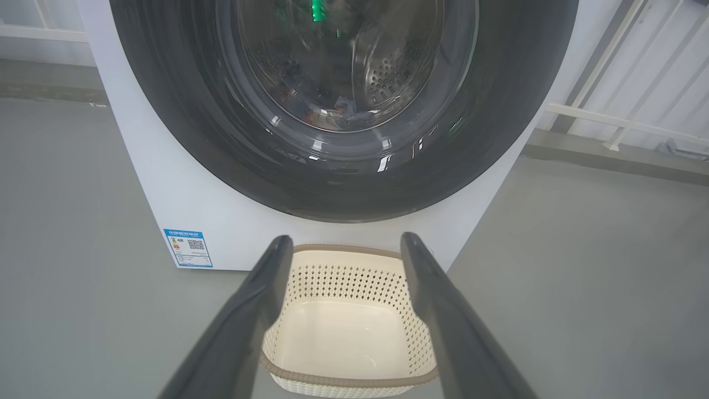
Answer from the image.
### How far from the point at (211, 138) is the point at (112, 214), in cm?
Best guess: 52.1cm.

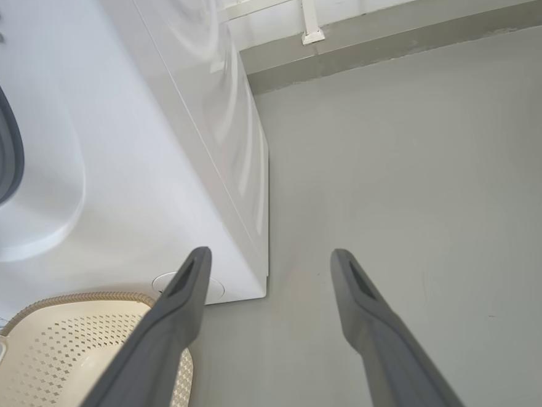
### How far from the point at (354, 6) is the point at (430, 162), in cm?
Best guess: 68.9cm.

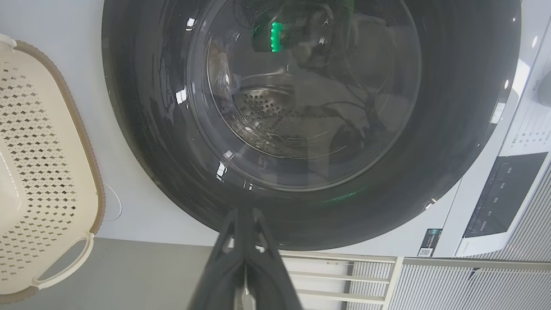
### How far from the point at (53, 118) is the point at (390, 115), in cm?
Best guess: 46.6cm.

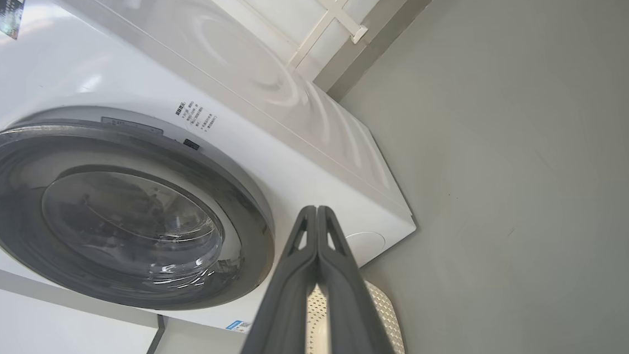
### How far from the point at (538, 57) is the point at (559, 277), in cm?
Best guess: 40.8cm.

